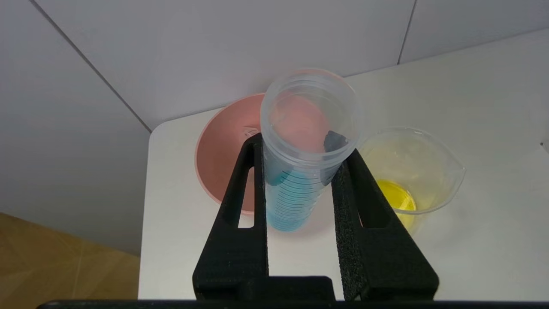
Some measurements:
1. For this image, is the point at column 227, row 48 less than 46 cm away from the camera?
yes
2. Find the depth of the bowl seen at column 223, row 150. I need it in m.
0.341 m
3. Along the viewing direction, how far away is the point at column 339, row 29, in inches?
13.8 in
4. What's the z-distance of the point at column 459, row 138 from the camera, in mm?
343 mm
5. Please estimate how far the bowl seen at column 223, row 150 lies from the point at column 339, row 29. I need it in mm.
213 mm
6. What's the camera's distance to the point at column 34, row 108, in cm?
37.0 cm
